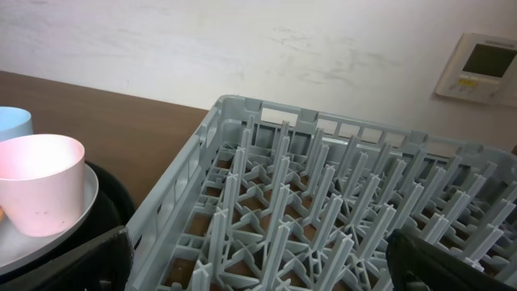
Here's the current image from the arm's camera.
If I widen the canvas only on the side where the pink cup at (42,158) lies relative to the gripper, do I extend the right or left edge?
left

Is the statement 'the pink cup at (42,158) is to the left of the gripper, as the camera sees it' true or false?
true

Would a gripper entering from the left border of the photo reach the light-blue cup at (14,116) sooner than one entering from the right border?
yes

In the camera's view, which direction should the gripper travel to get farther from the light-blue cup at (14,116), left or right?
right

